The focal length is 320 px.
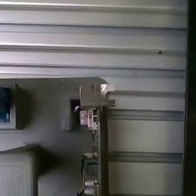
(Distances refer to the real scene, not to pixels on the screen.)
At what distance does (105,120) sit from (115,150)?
40 mm

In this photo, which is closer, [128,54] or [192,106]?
[192,106]

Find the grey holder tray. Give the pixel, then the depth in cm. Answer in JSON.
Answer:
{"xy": [45, 129], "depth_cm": 29.2}

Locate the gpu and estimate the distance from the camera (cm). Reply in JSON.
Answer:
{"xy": [92, 170], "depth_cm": 22.4}

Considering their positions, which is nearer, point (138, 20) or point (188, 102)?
point (188, 102)

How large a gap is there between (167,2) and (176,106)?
0.329ft

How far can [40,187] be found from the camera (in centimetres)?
28.5

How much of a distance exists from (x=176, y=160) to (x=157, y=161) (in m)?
0.018

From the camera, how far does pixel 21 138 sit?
0.947ft

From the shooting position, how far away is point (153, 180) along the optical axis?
30.3 centimetres

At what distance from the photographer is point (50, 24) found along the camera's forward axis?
12.27 inches

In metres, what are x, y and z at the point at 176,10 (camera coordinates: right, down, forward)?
(0.075, -0.083, 0.326)

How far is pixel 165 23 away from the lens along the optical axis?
323 millimetres

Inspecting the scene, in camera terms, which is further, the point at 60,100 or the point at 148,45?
the point at 148,45

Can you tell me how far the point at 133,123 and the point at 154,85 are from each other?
4.2cm

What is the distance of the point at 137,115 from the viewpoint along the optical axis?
31.1 cm

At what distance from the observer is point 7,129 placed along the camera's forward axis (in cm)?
26.7

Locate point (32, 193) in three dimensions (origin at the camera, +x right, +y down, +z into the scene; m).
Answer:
(-0.032, 0.046, 0.149)

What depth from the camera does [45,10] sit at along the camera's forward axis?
1.025 feet
